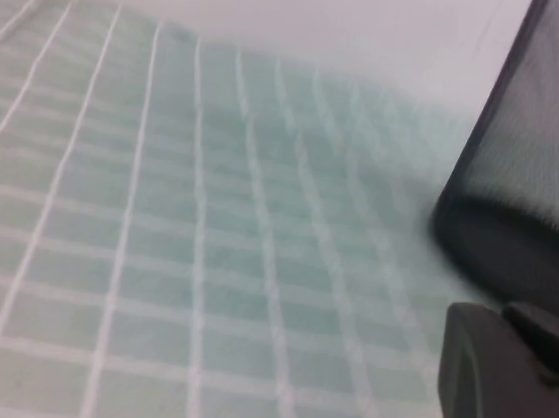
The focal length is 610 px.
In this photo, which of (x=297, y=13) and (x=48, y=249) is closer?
(x=48, y=249)

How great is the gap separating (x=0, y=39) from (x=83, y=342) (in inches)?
14.58

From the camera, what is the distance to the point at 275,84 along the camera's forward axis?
0.681m

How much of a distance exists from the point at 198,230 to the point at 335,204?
0.134m

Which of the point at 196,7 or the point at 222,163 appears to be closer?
the point at 222,163

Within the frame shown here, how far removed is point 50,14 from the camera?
0.640 metres

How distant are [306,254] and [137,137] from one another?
0.170 m

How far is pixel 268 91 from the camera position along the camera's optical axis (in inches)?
25.84

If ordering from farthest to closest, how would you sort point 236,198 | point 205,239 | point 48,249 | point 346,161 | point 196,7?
point 196,7, point 346,161, point 236,198, point 205,239, point 48,249

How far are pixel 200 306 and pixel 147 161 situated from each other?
0.156 meters

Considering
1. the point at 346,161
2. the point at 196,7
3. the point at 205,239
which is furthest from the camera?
the point at 196,7

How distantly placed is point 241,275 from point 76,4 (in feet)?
1.500

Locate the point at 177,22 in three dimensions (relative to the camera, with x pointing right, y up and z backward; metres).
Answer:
(-0.120, 0.220, -0.722)

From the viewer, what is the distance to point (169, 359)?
0.994 feet

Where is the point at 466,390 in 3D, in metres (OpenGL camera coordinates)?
(0.024, -0.024, -0.080)

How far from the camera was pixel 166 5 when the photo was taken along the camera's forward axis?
712 mm

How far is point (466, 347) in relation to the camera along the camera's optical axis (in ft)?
0.305

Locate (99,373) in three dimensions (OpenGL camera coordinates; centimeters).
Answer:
(-8.4, -7.7, -28.2)

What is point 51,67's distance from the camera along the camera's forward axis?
53.9 centimetres

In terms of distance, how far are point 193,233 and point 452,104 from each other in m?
0.534

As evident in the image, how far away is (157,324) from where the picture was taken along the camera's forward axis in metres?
0.320

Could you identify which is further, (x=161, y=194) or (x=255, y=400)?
(x=161, y=194)

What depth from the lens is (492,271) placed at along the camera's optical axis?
1.481 feet
